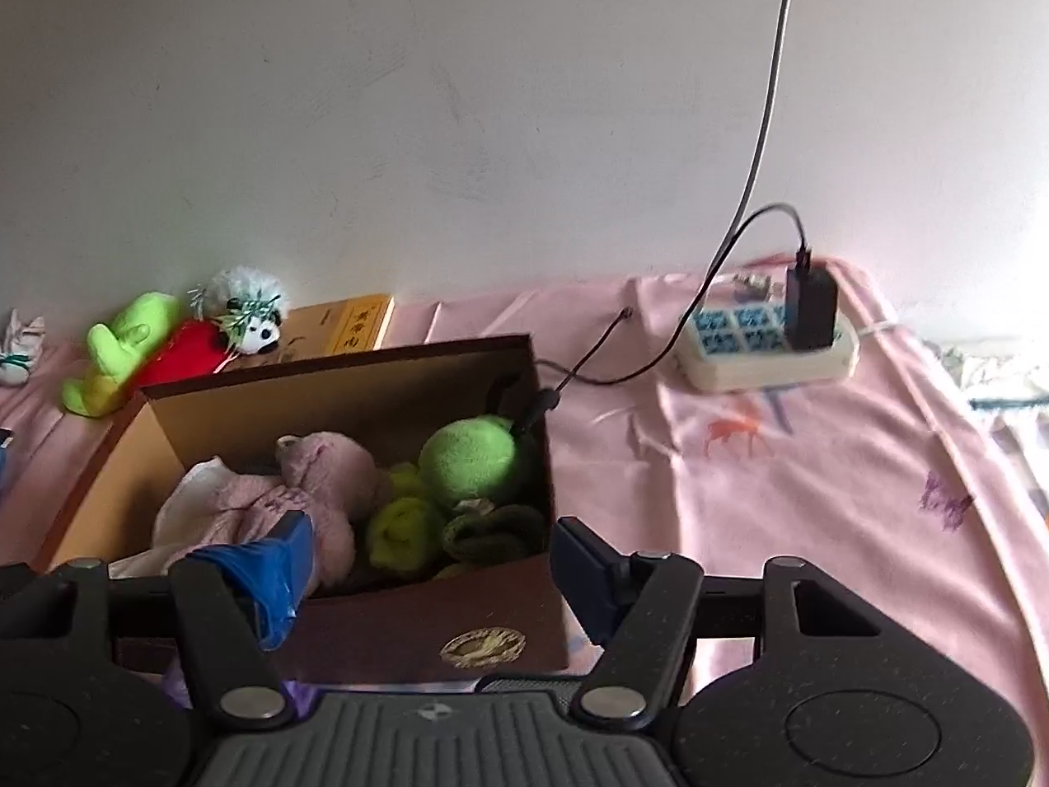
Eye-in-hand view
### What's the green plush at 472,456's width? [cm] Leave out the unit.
5.7

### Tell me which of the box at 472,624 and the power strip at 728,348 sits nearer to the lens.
box

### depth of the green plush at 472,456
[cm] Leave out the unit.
32.2

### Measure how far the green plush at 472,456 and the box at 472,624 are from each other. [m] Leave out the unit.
0.088

